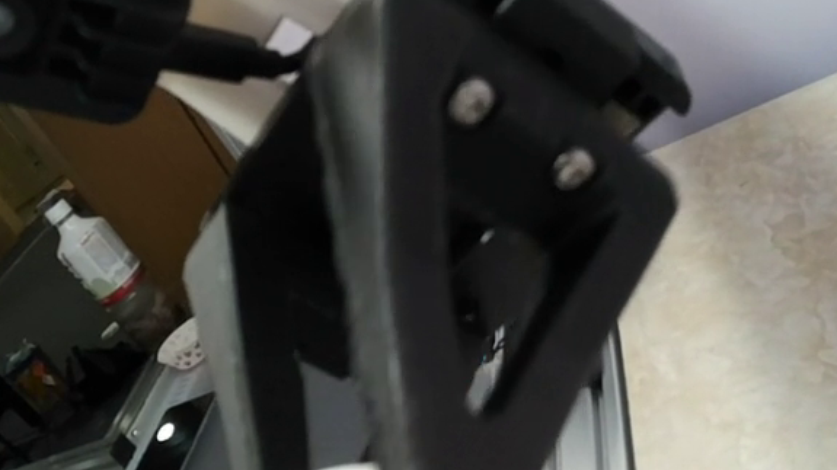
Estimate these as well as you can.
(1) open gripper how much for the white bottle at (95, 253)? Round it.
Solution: 7 centimetres
